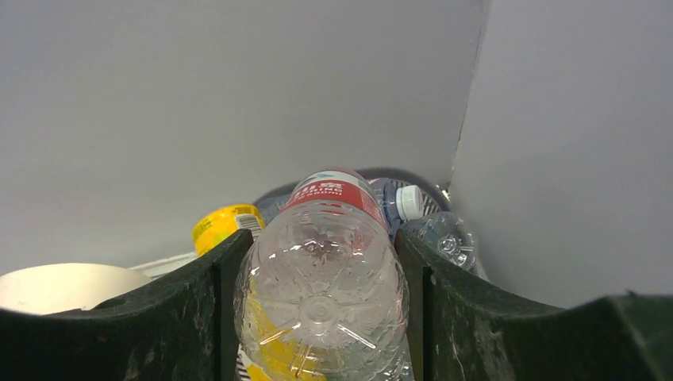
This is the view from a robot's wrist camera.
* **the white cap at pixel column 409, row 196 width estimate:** 0.023m.
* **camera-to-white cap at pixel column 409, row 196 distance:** 0.318m.
